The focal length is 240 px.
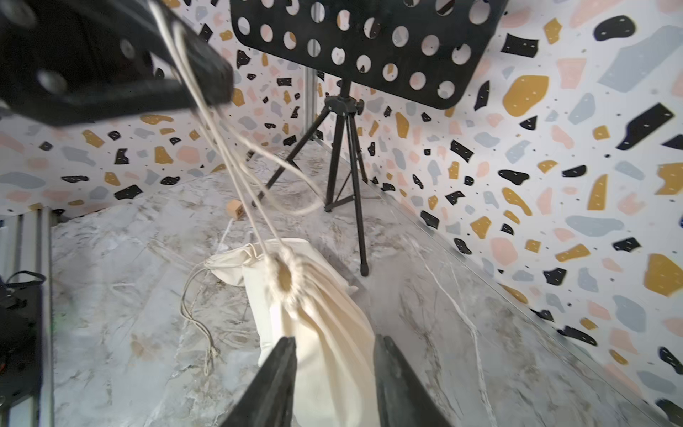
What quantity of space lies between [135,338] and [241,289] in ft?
0.558

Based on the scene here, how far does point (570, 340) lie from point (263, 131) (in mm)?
909

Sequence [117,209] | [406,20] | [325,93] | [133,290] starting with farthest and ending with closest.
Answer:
1. [325,93]
2. [117,209]
3. [133,290]
4. [406,20]

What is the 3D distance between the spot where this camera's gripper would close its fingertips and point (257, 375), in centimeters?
3.4

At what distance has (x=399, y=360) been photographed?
7.8cm

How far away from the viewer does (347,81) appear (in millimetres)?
422

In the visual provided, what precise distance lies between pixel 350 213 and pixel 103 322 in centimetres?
51.6

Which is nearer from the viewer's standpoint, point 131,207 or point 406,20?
point 406,20

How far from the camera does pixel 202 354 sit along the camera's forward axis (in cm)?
38.5

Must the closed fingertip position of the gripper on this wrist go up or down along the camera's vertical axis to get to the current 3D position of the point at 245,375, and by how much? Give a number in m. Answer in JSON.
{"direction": "down", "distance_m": 0.186}

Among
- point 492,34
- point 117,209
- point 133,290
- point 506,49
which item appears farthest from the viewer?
point 117,209

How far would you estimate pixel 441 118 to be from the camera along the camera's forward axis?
20.50 inches

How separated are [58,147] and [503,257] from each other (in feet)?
3.241

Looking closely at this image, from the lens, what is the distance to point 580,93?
35.2 cm

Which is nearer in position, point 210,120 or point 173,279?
point 210,120

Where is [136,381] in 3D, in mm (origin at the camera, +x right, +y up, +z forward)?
(-296, -234, 354)

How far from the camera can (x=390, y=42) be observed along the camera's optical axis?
0.342m

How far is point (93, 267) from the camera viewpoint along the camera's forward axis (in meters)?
0.466

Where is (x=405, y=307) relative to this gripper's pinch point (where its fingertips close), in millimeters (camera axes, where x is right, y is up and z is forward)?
(135, -124, 375)

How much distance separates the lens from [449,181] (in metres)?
0.559

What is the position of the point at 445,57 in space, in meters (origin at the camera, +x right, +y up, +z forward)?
(0.150, 0.198, 0.329)

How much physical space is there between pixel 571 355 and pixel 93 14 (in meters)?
0.702

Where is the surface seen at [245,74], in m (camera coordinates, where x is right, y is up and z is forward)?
(-0.252, 0.358, 0.669)

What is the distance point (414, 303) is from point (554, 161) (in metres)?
0.335

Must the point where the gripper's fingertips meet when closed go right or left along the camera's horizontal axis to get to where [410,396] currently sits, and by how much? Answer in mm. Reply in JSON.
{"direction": "right", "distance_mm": 19}

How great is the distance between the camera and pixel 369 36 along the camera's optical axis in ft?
1.138

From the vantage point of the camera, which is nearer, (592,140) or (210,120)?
(210,120)
